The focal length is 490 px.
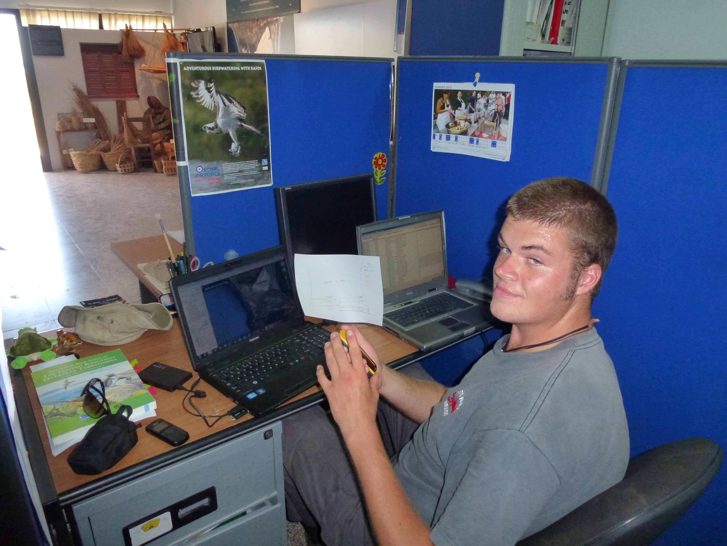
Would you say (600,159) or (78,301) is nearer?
(600,159)

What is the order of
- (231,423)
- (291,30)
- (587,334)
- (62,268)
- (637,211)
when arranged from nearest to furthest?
(587,334) → (231,423) → (637,211) → (62,268) → (291,30)

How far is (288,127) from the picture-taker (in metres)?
1.65

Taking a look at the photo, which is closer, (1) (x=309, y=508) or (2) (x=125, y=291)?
(1) (x=309, y=508)

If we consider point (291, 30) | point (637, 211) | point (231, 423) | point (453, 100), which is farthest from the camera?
point (291, 30)

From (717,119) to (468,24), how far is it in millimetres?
1351

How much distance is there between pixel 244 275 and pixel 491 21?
66.2 inches

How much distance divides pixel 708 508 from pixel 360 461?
1.08 metres

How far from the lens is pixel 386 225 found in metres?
1.63

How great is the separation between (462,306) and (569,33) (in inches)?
74.1

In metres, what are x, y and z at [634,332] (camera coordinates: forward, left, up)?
(1.46, -0.80, -0.18)

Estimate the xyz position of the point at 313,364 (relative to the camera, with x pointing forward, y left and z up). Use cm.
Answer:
(133, 14, -25)

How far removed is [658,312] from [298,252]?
3.56 ft

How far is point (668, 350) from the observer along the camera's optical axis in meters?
1.39

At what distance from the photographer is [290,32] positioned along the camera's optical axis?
208 inches

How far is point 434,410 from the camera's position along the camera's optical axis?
112 centimetres

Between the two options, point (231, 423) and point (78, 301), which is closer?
point (231, 423)

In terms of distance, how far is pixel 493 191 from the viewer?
1698 millimetres

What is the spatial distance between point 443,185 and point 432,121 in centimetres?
24

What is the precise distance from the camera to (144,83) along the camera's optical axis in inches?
326

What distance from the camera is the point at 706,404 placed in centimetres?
134

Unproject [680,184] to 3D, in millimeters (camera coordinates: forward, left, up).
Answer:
(1278, -823, 229)

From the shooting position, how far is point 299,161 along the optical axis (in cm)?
171
